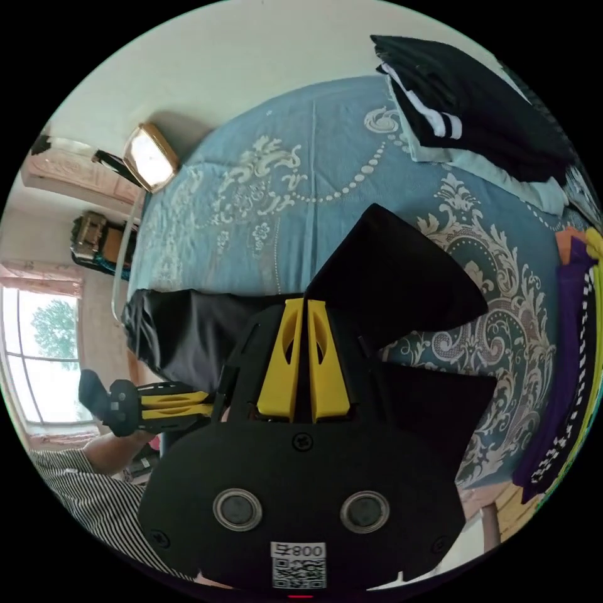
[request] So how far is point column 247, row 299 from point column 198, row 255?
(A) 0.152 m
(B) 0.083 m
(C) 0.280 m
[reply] C
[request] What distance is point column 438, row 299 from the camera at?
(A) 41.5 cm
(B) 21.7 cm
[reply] B
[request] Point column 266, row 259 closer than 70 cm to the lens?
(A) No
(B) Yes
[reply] B
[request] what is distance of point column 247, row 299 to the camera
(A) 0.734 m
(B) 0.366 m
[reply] B
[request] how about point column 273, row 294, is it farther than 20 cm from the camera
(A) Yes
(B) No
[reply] A
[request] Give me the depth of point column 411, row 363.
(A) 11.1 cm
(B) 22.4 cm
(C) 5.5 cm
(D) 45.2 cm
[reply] B
